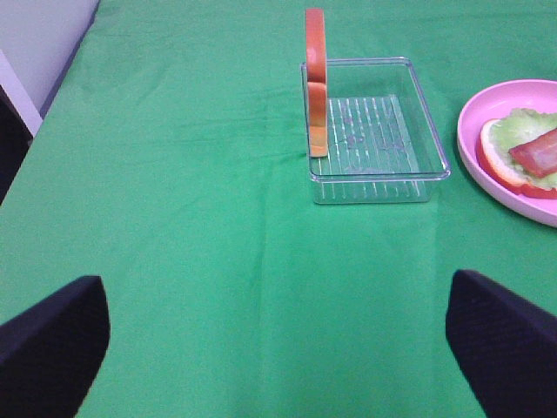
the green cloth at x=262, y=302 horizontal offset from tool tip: left by 10 millimeters
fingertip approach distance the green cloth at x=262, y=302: 220 millimeters
